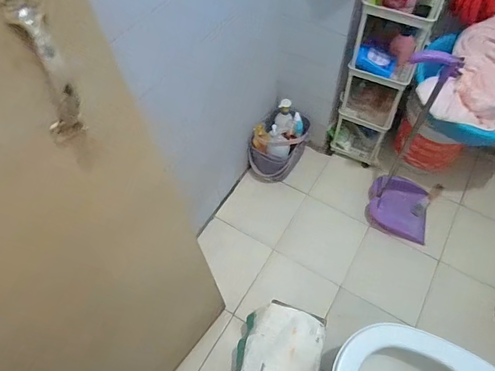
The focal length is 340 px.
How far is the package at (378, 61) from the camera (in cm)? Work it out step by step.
Edges: (357, 53), (396, 67)
Real size ~ 13.7 cm
Size in pixels = sqrt((396 - 357)**2 + (67 - 53)**2) = 41 px
Depth = focal length * real size / size in pixels = 340 * 13.7 / 41 = 113.6 cm
